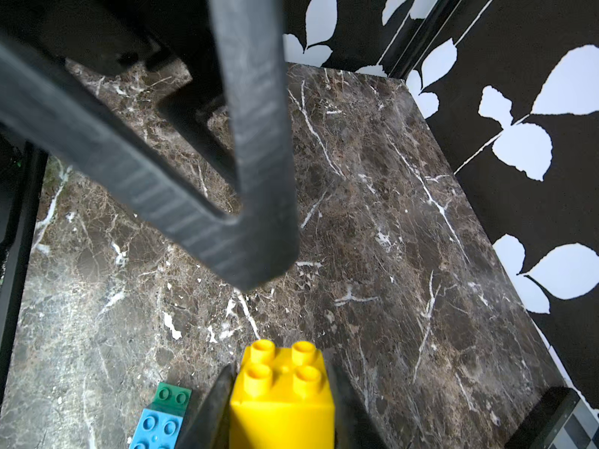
### What is the distance between the camera and the yellow lego brick seen at 282,393, in cm? Answer in a sentence.
The camera is 7.8 centimeters from the yellow lego brick seen at 282,393.

### Would pixel 203,332 be more than 20 centimeters from the camera in this shot? True or false?
True.

### What's the depth to pixel 512,361, in cm? Tell me briefly.
Depth: 40.9 centimeters.

### What's the depth of pixel 462,224 in this frame, in cm? Tell me briefly.
Approximately 51.0 centimeters.

### How far is it from pixel 106,296 over to the yellow lego brick seen at 282,393, in cm? Answer in a sentence.
That's roughly 27.0 centimeters.

### distance camera pixel 94,387
I need it in cm. Tell me briefly.
About 21.9 centimeters from the camera.

### In this picture, how far from the camera is pixel 310,211, in cm? Tell me briefly.
Estimated at 39.8 centimeters.

